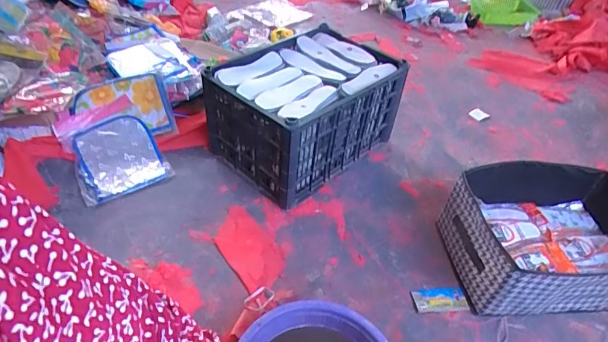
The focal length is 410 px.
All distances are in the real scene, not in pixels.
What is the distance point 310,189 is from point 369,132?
257mm

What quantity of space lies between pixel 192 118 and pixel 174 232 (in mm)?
424

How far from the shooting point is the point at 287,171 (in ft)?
3.364

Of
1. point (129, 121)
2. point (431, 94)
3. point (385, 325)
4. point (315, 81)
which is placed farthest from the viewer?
point (431, 94)

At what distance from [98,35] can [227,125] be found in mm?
817

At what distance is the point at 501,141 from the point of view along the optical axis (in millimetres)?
1419

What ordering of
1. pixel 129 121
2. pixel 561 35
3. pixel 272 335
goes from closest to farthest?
pixel 272 335 < pixel 129 121 < pixel 561 35

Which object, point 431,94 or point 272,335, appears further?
point 431,94

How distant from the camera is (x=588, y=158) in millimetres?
1368

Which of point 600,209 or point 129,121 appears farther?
point 129,121

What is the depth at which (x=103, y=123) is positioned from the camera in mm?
1270

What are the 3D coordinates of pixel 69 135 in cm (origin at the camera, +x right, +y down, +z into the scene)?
(-70.3, -10.6, 124.0)

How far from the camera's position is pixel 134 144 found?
1.256m

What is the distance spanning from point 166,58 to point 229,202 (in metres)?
0.653

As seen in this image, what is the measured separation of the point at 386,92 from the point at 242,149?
1.422 feet

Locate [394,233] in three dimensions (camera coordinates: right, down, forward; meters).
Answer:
(0.231, 0.160, 1.057)

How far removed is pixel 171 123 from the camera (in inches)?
51.82

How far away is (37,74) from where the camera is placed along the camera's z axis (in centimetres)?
131.7

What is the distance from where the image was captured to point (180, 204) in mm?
1113

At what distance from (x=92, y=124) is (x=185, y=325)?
114.3 centimetres

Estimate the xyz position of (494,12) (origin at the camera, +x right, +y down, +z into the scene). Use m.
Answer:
(1.030, -0.857, 2.235)

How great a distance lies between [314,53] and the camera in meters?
1.230

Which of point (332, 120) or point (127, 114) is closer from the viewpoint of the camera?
point (332, 120)
